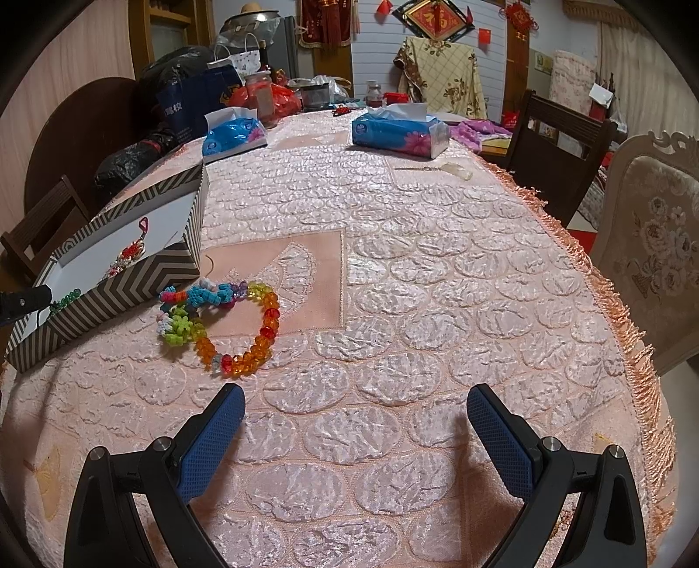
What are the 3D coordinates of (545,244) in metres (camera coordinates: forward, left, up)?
(0.195, -0.178, 0.061)

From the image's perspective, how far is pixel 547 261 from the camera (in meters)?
0.180

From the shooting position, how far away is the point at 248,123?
1.343ft

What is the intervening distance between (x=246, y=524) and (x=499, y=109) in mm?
3599

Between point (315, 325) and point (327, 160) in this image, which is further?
point (327, 160)

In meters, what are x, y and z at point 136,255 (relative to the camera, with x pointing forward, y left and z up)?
(0.219, 0.232, 0.060)

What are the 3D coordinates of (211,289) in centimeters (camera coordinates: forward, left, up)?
(15.7, 9.0, 1.4)

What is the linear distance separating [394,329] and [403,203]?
0.484 ft

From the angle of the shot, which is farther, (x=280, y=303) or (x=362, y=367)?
(x=280, y=303)

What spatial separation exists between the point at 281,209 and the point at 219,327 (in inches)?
5.69

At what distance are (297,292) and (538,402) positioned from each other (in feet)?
0.518

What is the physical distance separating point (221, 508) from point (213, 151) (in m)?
0.552

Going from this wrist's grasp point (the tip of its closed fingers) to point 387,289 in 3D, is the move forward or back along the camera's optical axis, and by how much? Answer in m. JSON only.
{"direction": "forward", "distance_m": 0.039}

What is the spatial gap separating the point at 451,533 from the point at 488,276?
16.0 centimetres

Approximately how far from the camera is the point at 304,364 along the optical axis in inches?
5.41

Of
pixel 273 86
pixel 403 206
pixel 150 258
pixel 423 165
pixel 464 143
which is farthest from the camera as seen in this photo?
pixel 464 143

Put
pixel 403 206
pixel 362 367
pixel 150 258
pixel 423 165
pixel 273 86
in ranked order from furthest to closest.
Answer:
1. pixel 273 86
2. pixel 423 165
3. pixel 403 206
4. pixel 150 258
5. pixel 362 367

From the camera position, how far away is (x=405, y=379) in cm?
12.9

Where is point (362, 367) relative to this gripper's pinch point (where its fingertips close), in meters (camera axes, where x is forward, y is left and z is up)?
(0.006, -0.005, 0.008)

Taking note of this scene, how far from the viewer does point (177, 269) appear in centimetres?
17.4

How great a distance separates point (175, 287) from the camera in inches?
7.24

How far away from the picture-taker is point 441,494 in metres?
0.091

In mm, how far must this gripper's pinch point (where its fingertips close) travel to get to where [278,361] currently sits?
43

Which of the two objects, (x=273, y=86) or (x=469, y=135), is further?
(x=469, y=135)

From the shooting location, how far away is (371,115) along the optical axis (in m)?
0.345

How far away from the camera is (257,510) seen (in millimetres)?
89

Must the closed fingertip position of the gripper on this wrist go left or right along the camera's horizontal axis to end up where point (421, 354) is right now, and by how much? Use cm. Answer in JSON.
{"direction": "right", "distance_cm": 3.6}
